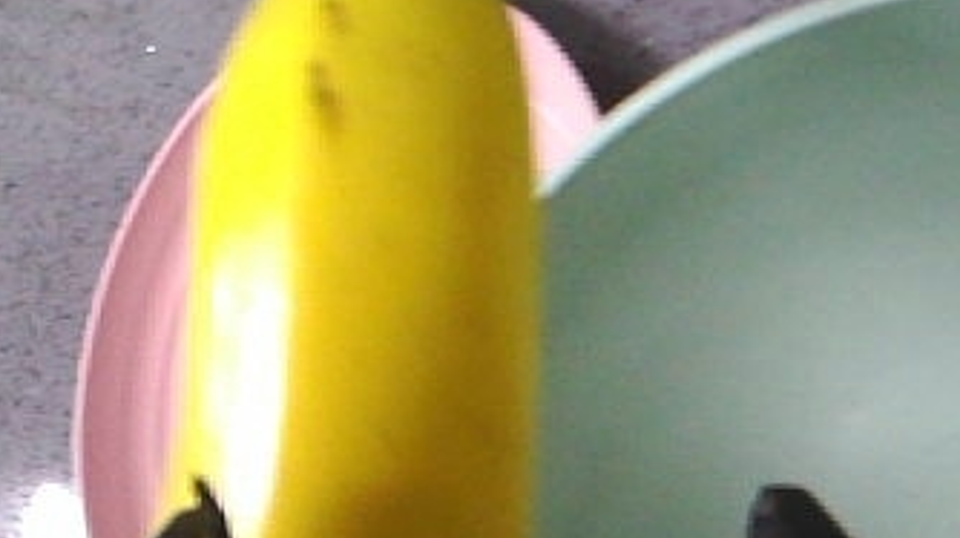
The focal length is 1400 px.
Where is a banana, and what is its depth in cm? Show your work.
Pixel: (360, 346)
Endpoints: (185, 397), (532, 412)
Size in the image = sqrt((532 - 185)^2 + (412 - 397)^2) = 347 px
Real size: about 3.0 cm
Distance = focal length * real size / size in the image = 1400 * 3.0 / 347 = 12.1 cm
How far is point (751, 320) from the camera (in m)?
0.240
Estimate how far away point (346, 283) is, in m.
0.116
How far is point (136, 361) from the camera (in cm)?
42.9
